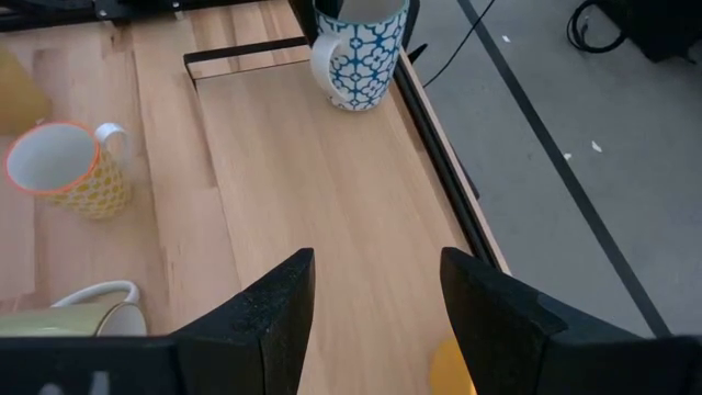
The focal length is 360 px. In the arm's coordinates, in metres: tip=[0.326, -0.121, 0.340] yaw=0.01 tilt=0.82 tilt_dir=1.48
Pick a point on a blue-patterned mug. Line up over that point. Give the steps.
Blue-patterned mug: pixel (361, 49)
Going straight down, the gripper lands at: (333, 331)
Gap right in the image ≈ 0.010 m
Gap up in the image ≈ 0.206 m
Image right, in the arm's axes = (cos(yaw), sin(yaw)) = (cos(0.01), sin(0.01)) = (1.000, 0.010)
Image up, in the arm's axes = (-sin(yaw), cos(yaw)) = (-0.010, 1.000)
Move = gap right · image right + gap up · image up = 0.010 · (1.000, 0.010) + 0.206 · (-0.010, 1.000) = (0.008, 0.206) m
Target = tip + move = (0.326, -0.121) + (0.008, 0.206) = (0.334, 0.085) m
Distance to move = √(0.008² + 0.206²) = 0.206 m
Lined up before the move (within 0.02 m)? 0.206 ≥ 0.02, so no
